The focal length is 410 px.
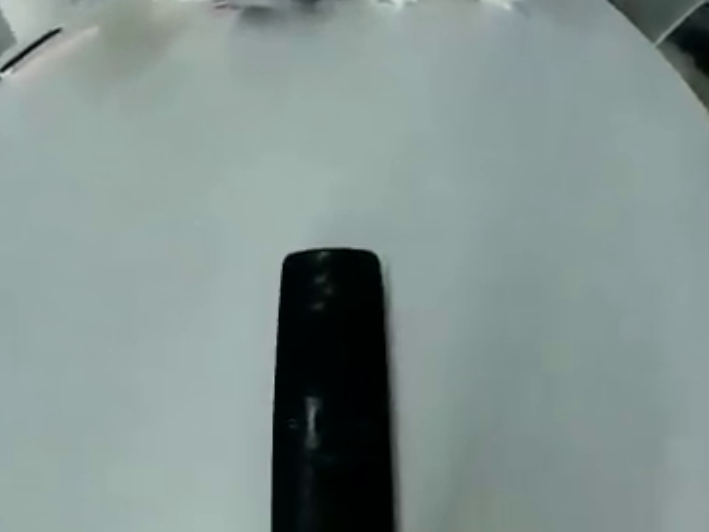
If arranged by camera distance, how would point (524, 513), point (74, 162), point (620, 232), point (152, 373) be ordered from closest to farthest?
1. point (524, 513)
2. point (152, 373)
3. point (620, 232)
4. point (74, 162)

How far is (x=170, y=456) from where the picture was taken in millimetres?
122

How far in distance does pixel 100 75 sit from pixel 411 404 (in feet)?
1.250

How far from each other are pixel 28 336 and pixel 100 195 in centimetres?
8.7

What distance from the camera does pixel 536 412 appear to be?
5.22 inches

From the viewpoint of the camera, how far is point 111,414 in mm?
131

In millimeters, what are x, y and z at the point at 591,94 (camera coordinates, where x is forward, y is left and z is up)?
(271, -183, 150)

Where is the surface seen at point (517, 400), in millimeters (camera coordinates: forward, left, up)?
(135, -60, -46)

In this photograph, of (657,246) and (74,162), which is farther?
(74,162)

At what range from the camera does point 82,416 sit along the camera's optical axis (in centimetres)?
13.0

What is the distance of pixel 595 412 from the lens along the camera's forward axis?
0.132 m

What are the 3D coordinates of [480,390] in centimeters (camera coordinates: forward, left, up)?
(13.7, -4.5, -4.3)

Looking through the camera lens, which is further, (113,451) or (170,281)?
(170,281)

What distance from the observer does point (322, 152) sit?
0.681ft

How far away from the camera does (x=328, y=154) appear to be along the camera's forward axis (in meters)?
0.206

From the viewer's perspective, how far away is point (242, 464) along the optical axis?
122mm

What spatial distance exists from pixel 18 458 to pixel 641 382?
0.886 feet

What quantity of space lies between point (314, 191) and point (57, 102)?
0.293 m

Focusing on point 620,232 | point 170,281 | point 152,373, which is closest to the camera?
point 152,373

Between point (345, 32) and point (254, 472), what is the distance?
0.322m

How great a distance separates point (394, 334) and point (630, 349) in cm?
10.5

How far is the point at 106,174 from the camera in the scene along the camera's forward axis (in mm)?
210

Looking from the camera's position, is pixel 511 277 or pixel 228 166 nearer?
pixel 511 277
